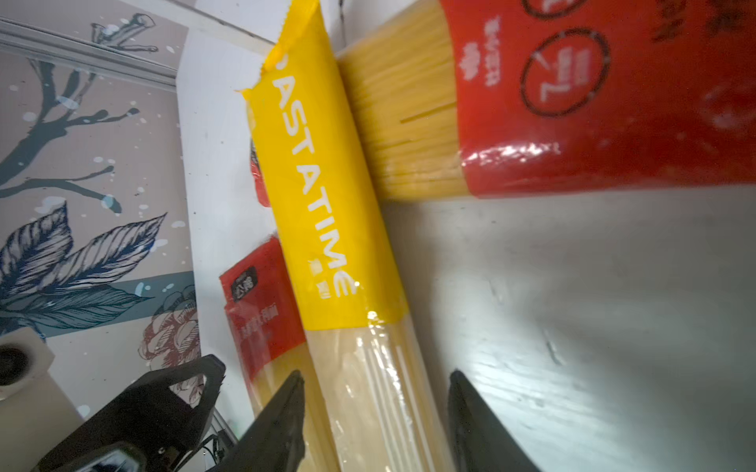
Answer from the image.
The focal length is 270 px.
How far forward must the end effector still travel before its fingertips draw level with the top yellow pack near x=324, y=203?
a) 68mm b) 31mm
a
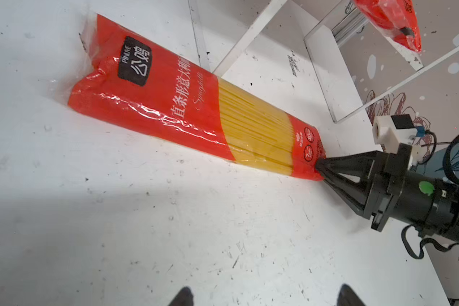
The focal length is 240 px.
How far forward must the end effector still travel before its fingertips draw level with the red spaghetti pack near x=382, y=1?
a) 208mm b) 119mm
b
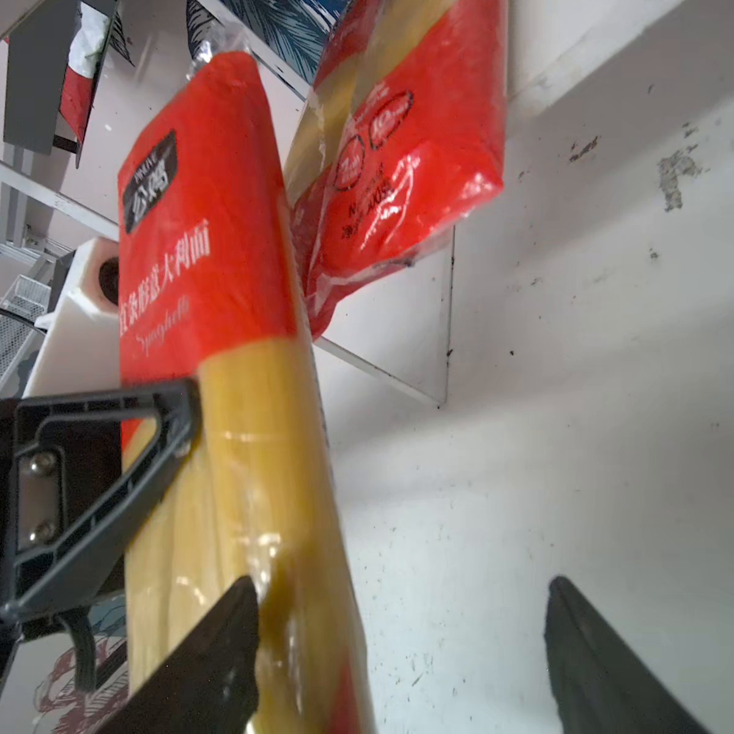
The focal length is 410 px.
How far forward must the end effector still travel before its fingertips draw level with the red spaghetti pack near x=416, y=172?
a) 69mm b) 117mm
a
